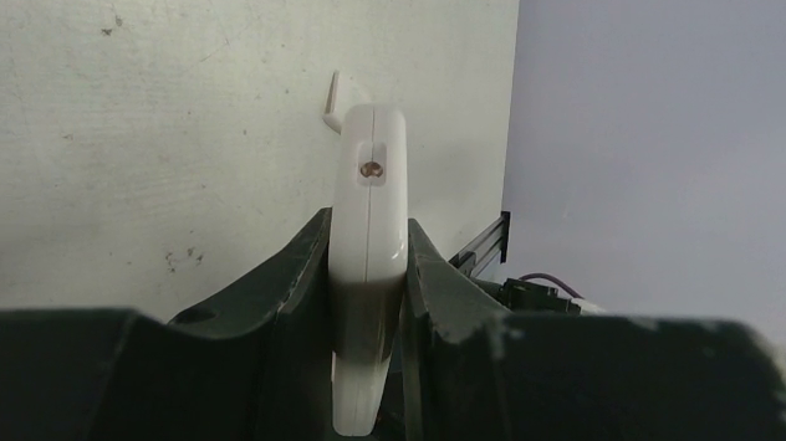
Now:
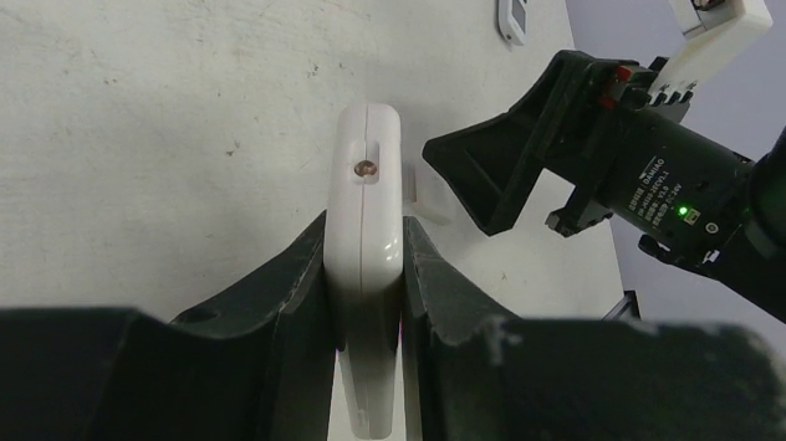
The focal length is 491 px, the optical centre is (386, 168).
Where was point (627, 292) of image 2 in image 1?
[504, 213]
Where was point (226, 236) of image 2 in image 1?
[92, 139]
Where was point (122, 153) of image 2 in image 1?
out of view
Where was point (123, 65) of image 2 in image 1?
out of view
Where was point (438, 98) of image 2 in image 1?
out of view
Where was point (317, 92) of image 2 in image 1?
out of view
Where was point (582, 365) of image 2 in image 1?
on the gripper
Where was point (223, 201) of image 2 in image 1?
[91, 94]
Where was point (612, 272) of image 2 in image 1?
[497, 195]
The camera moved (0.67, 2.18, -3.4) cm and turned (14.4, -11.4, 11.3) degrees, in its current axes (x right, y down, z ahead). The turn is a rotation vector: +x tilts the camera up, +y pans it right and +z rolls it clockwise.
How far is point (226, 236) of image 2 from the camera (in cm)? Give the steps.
Match in image 1: (92, 139)
Lens distortion: small
Corrected for the turn = (92, 139) rotated by (-14.4, 11.4, -11.3) degrees = (217, 306)
Disparity in y = 306 - 236 = 70 px
Pixels from centre = 306 - 168 = 138 px
Depth = (focal length · move down - pixels from centre · move ahead) / disparity = (491 · 2.18 - 138 · (-3.4)) / 70 = (1070.38 - (-469.2)) / 70 = 1539.58 / 70 = 22.0 cm
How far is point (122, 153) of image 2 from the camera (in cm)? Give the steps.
Match in image 1: out of view, so can't triangulate
Depth by eye ≈ 19.1 cm
